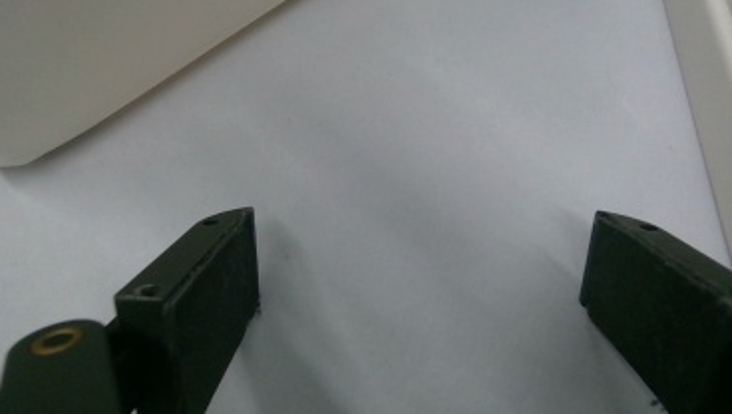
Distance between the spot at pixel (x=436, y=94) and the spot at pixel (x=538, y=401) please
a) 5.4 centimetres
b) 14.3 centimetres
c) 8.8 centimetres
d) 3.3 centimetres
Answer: c)
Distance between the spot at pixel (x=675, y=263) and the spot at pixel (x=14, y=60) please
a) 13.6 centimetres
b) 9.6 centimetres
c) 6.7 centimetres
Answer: a)
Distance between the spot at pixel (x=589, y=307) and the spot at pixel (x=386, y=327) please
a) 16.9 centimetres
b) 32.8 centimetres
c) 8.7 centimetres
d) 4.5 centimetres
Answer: d)
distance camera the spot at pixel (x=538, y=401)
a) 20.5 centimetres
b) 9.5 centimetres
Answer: b)
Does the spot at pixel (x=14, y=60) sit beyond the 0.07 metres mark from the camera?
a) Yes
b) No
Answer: a)
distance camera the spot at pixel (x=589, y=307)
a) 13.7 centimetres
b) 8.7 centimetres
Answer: b)
